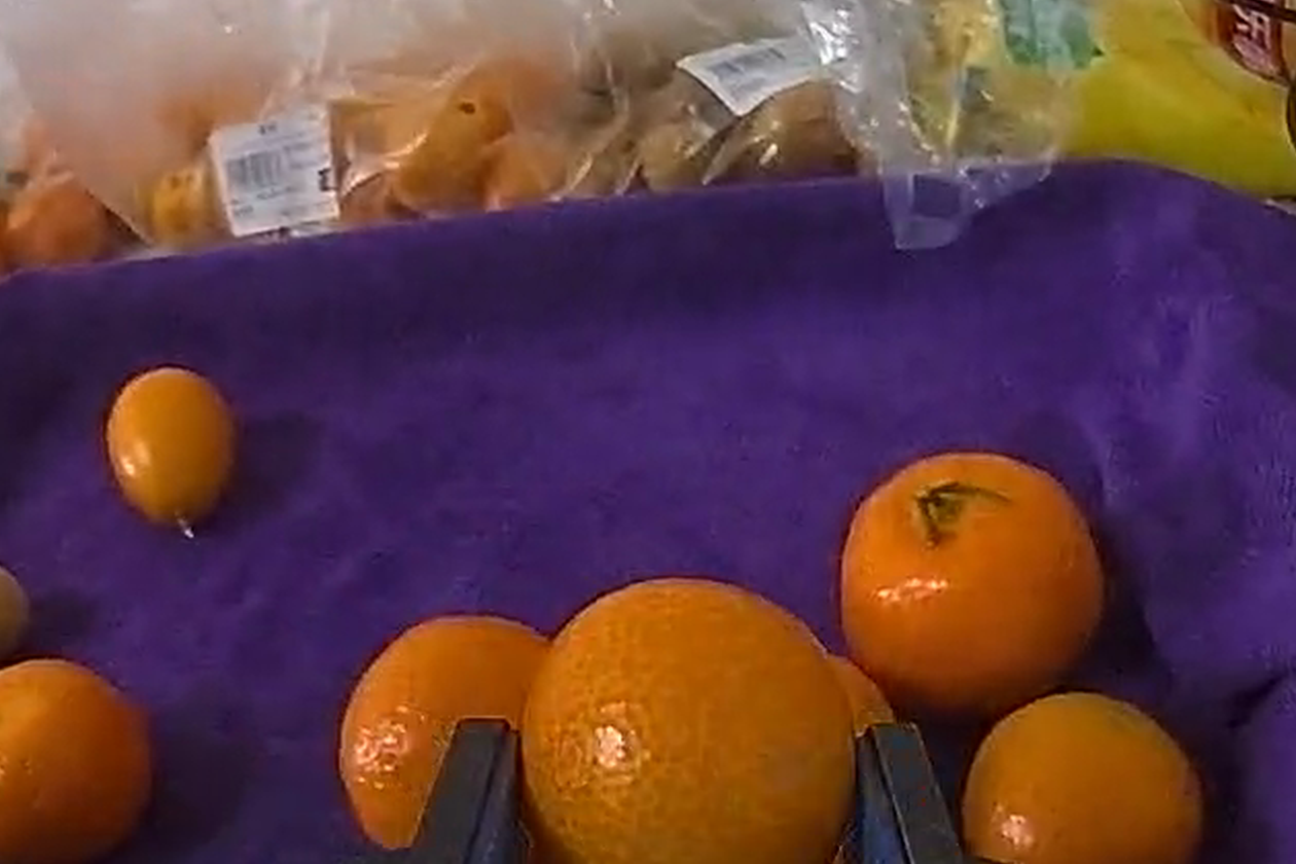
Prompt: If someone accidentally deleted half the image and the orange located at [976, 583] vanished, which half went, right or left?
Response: right

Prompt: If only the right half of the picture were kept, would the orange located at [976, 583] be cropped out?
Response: no

